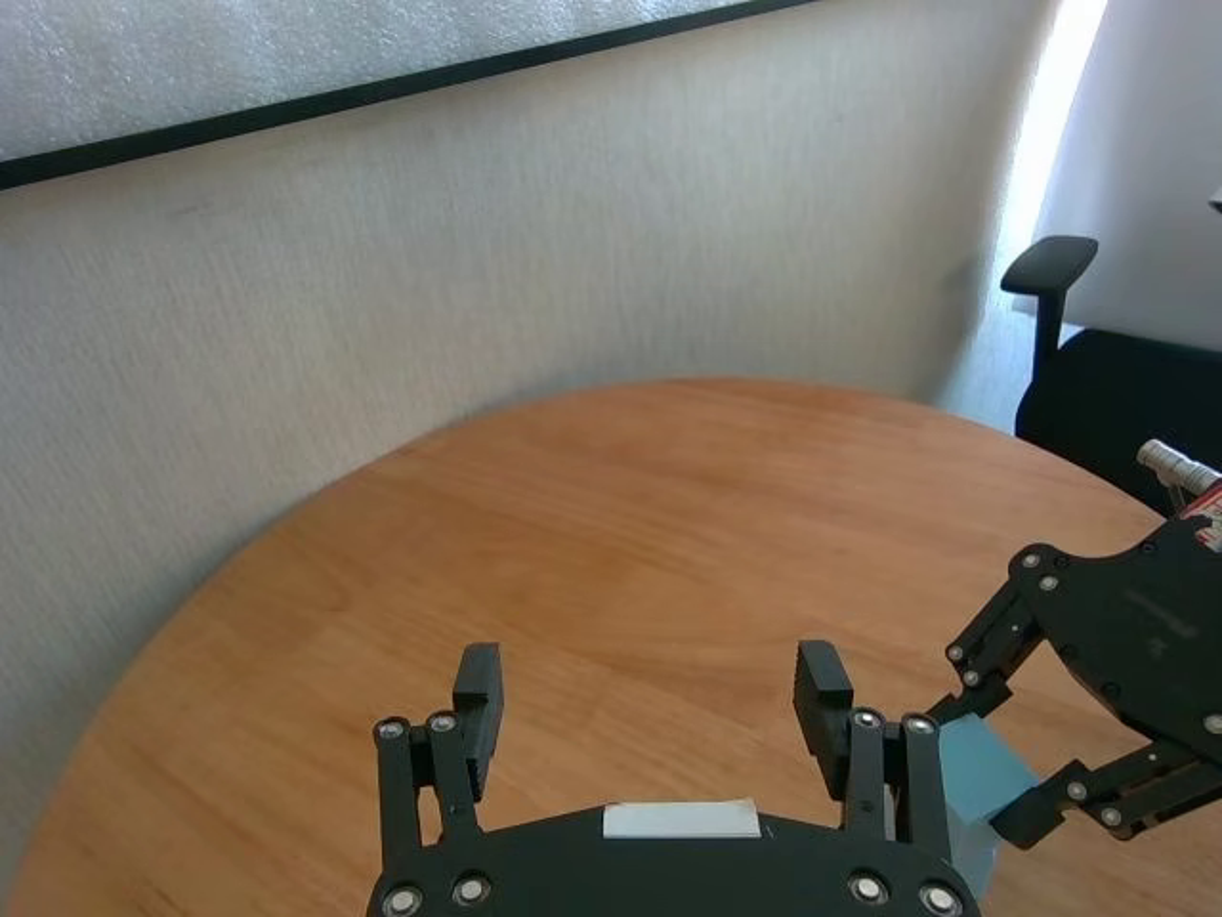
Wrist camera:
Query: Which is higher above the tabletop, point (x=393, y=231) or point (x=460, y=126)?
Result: Point (x=460, y=126).
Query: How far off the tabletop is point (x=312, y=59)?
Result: ~26.5 cm.
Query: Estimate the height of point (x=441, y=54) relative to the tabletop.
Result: ~25.4 cm.
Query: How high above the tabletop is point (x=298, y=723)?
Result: ~0.0 cm.
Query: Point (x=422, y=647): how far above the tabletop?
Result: ~0.0 cm.
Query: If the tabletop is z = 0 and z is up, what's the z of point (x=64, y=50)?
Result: ~28.8 cm.
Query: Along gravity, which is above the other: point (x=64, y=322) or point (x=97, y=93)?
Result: Point (x=97, y=93).
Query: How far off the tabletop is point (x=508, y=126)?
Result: ~19.8 cm.
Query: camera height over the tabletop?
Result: ~29.9 cm.
